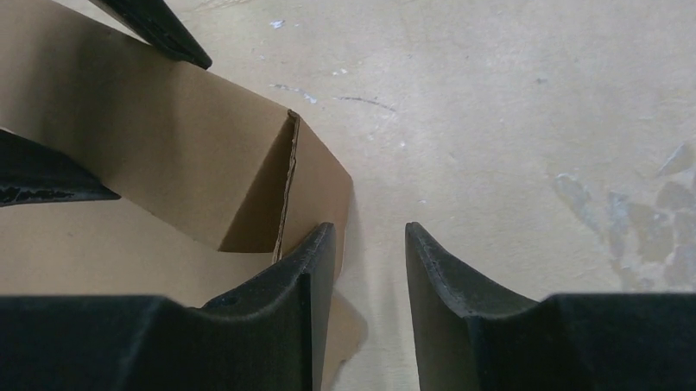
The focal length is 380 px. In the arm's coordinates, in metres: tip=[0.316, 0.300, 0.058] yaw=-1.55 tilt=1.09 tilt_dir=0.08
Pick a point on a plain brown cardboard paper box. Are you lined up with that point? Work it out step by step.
Plain brown cardboard paper box: pixel (199, 149)
Where the gripper would land if lowered vertically: (381, 236)
Error right in the image ≈ -0.049 m
Error up in the image ≈ 0.022 m
Image right, in the arm's axes = (cos(yaw), sin(yaw)) = (cos(-1.55), sin(-1.55)) = (0.021, -1.000)
Image up, in the arm's axes = (-sin(yaw), cos(yaw)) = (1.000, 0.021)
Move = error right × image right + error up × image up = -0.049 × (0.021, -1.000) + 0.022 × (1.000, 0.021) = (0.021, 0.049) m
Goal = tip + move = (0.316, 0.300) + (0.021, 0.049) = (0.337, 0.349) m
Length of the move = √(0.021² + 0.049²) = 0.053 m
Lined up (within 0.02 m)? 0.053 ≥ 0.02, so no
